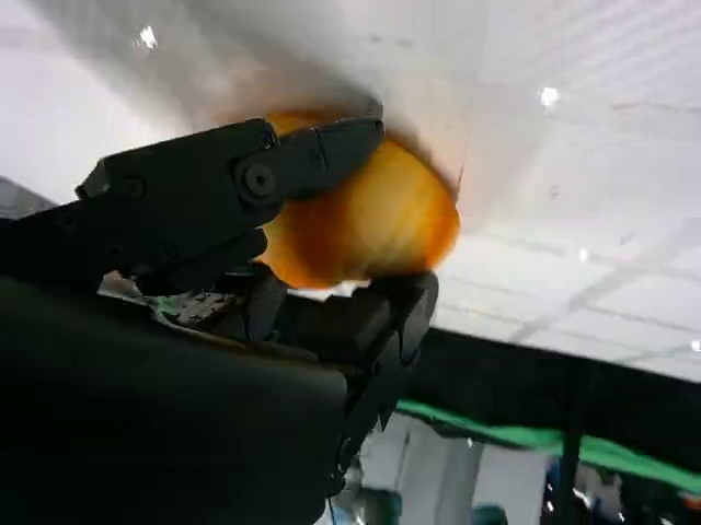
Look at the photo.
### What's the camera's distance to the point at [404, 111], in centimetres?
12.8 cm

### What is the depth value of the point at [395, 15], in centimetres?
9.5 cm

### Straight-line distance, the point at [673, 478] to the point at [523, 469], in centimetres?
151.9 cm

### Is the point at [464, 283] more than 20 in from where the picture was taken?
no

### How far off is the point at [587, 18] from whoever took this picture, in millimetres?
83 mm

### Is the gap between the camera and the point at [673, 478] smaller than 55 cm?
no

